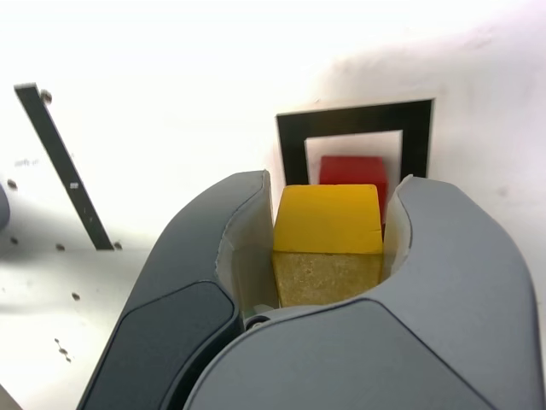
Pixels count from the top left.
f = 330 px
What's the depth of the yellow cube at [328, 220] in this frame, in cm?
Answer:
~12.7 centimetres
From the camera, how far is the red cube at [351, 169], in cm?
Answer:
~21.3 centimetres
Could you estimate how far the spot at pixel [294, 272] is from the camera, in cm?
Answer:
~12.2 centimetres
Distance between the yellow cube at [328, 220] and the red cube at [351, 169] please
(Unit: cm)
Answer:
~9.5 centimetres
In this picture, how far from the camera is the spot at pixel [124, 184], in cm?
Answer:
~26.9 centimetres
